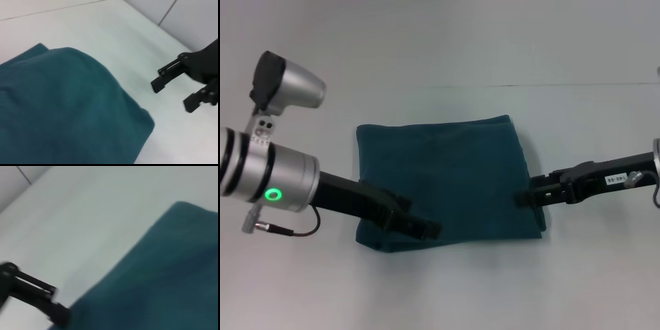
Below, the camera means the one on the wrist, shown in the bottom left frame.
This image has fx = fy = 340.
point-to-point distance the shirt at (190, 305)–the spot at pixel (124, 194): 26.5 centimetres
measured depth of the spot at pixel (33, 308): 48.6 centimetres
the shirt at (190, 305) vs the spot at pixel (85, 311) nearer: the shirt at (190, 305)
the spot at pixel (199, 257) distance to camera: 39.5 centimetres
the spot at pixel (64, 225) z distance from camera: 60.2 centimetres
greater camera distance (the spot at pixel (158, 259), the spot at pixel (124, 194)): the spot at pixel (124, 194)
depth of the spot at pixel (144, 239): 46.4 centimetres
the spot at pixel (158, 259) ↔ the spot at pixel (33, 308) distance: 19.3 centimetres
